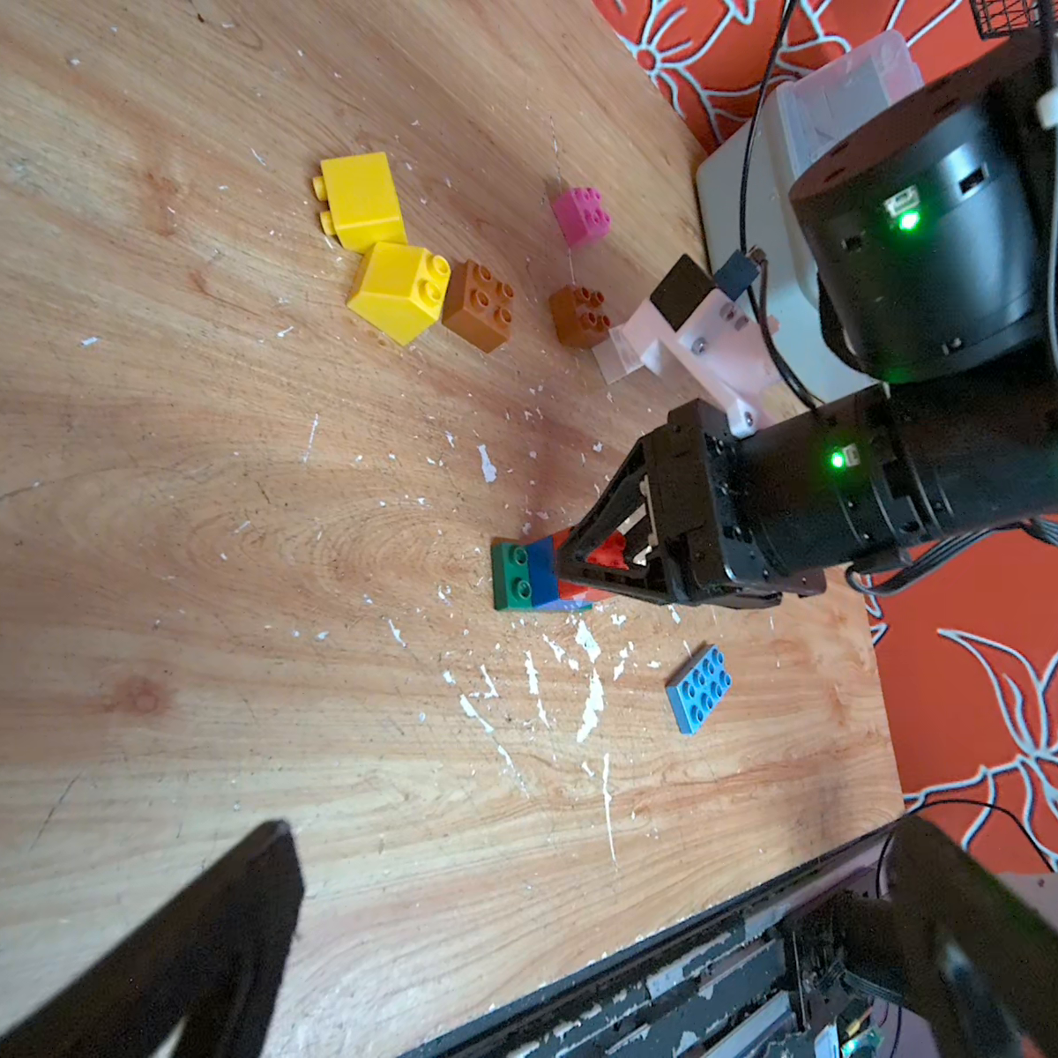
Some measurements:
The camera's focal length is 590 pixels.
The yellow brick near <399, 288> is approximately 0.040 m in width.
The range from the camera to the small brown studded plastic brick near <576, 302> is 0.385 m.
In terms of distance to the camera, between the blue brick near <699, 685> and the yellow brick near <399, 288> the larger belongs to the blue brick.
